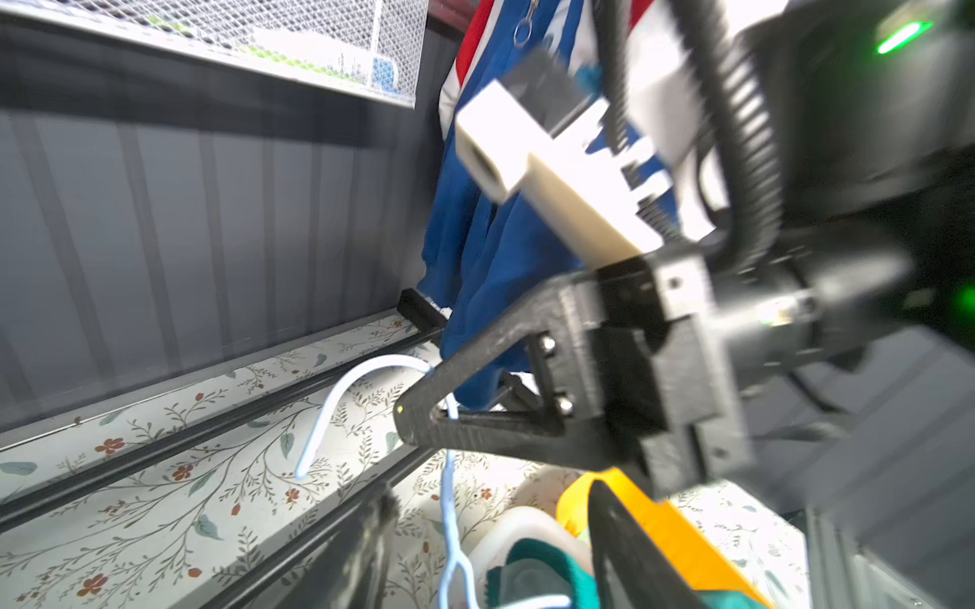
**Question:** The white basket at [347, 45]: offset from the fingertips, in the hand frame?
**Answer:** left 0.125 meters, then up 0.144 meters, then forward 0.308 meters

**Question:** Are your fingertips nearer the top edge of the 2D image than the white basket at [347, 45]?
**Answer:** no

